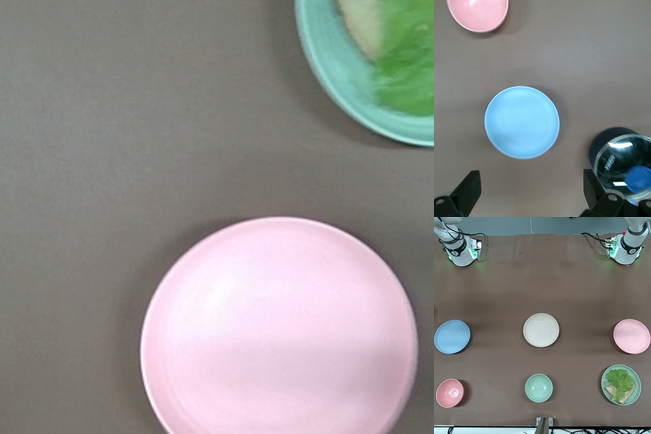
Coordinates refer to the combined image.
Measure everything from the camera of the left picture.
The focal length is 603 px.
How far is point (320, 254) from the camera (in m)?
0.437
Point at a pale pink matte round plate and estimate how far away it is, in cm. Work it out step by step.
Position in the image: (280, 351)
Edge pixels: (140, 351), (417, 351)
Span in pixels = 417 - 140 = 277 px
True span ≈ 20.2 cm
Distance = focal length × true span / span in pixels = 603 × 20.2 / 277 = 44.0 cm
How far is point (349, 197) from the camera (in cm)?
44.0
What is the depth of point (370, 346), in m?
0.450
